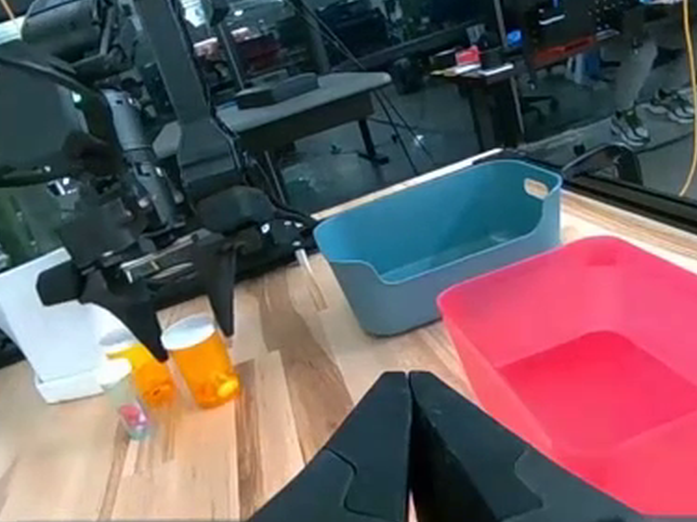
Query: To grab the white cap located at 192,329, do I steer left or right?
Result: Left.
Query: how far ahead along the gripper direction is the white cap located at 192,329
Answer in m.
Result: 0.347 metres.
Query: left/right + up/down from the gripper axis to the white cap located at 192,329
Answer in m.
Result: 0.145 metres left and 0.142 metres down.
